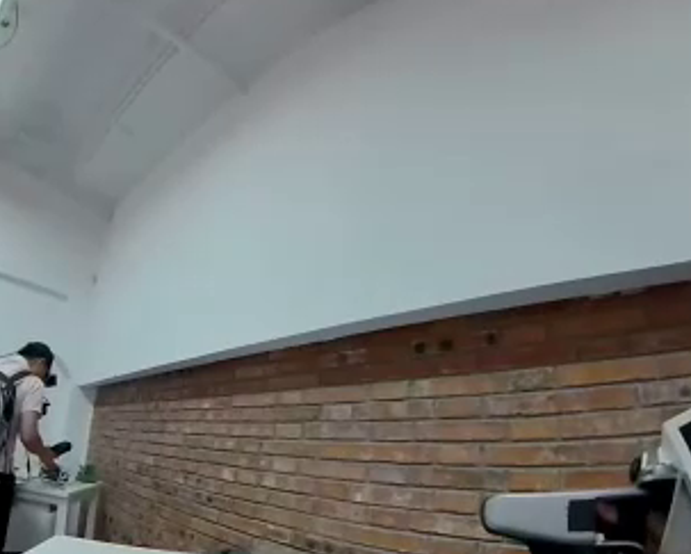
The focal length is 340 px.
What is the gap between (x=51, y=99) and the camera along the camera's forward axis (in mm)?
1767

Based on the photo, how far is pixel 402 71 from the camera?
1312 millimetres

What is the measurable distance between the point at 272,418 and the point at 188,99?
6.567ft

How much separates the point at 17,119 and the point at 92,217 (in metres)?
1.021

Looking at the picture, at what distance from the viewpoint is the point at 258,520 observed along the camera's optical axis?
36.82 inches

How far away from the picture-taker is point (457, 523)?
719mm

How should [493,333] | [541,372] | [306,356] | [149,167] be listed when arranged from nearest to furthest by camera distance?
[541,372] → [493,333] → [306,356] → [149,167]

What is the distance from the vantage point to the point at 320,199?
124.6 centimetres

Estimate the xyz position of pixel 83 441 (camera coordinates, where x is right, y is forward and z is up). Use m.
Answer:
(-1.783, 1.725, -1.096)

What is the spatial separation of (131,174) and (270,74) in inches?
54.75

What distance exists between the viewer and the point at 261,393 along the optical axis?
1.181 m

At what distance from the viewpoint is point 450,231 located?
947 millimetres

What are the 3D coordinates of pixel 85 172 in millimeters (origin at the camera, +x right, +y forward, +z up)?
(-1979, 2308, 988)

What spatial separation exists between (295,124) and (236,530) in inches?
65.57

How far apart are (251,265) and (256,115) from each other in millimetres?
951

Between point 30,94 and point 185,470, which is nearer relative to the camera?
point 185,470

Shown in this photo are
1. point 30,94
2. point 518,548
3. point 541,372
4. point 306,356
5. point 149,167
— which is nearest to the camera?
point 518,548

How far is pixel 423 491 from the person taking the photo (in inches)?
31.17

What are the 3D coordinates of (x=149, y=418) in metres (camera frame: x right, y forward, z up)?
(-0.992, 1.475, -0.715)

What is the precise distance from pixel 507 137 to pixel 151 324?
162.8 centimetres

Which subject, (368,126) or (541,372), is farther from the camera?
(368,126)

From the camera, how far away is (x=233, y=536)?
94.0 cm

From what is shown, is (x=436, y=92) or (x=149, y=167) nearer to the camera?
(x=436, y=92)
